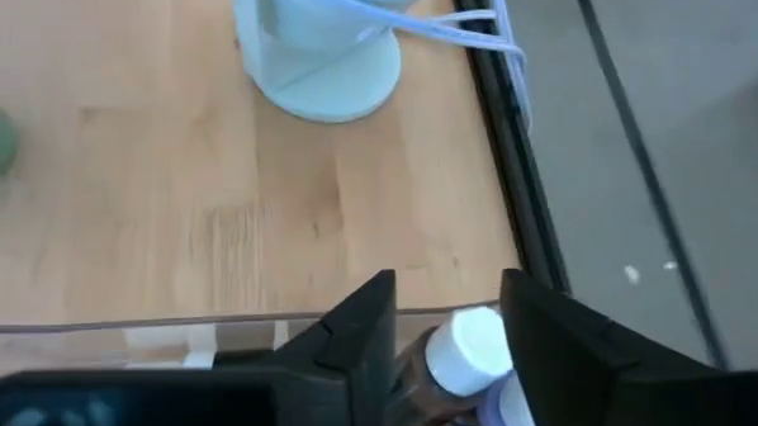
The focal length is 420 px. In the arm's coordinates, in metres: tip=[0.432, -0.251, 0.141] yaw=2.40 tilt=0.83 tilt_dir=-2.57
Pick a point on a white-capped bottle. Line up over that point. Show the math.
White-capped bottle: at (469, 345)
Spot straight below the gripper: (361, 349)
Offset right in the image ≈ 0.023 m
Offset up in the image ≈ -0.009 m
Image right, in the arm's axes = (cos(yaw), sin(yaw)) = (cos(2.40), sin(2.40)) = (-0.737, 0.675)
Image up, in the arm's axes = (-sin(yaw), cos(yaw)) = (-0.675, -0.737)
Move = offset right · image right + offset up · image up = 0.023 · (-0.737, 0.675) + (-0.009) · (-0.675, -0.737) = (-0.011, 0.022) m
New position = tip + move = (0.432, -0.251) + (-0.011, 0.022) = (0.421, -0.229) m
Distance to move = √((-0.011)² + 0.022²) = 0.025 m
Lined up before the move (within 0.02 m)? 0.025 ≥ 0.02, so no
